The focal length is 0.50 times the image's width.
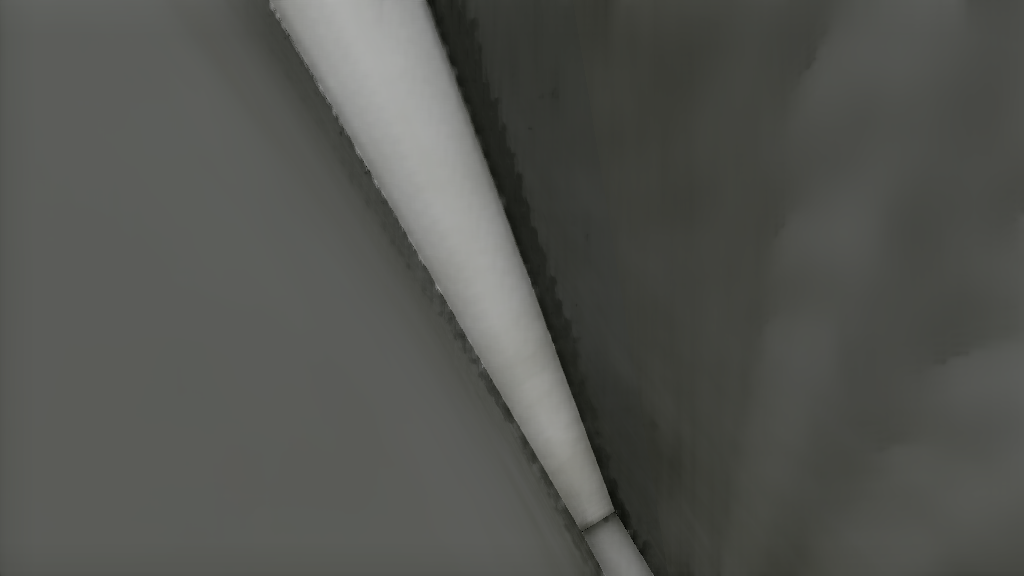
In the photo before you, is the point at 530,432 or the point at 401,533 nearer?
the point at 401,533

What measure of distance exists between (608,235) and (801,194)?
0.152m

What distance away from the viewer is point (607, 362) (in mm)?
454

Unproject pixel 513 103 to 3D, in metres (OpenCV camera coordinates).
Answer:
(0.001, -0.111, 0.317)

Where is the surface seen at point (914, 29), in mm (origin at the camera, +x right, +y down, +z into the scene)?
(65, -42, 85)

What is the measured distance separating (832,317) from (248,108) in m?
0.146

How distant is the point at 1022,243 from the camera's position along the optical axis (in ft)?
0.284

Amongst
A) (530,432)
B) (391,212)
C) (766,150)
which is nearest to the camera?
(766,150)

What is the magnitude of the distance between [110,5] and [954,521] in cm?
19.8

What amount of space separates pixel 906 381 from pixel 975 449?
19 millimetres

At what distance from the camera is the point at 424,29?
399 millimetres

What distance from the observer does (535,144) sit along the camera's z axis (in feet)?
1.043

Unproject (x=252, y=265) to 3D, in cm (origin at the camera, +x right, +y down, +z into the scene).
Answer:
(-2.3, -0.2, 4.8)

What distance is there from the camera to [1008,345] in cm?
9.8

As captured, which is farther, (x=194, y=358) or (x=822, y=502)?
(x=822, y=502)

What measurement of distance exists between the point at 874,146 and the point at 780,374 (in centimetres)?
10.2

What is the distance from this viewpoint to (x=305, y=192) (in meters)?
0.094

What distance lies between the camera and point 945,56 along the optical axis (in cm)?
8.3

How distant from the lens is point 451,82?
43.5 centimetres

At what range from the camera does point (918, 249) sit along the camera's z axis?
0.346 ft

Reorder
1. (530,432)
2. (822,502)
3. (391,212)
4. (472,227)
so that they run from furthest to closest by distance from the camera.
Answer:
(530,432)
(472,227)
(391,212)
(822,502)

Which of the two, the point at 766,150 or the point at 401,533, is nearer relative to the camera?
the point at 401,533

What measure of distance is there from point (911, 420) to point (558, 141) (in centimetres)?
19.6
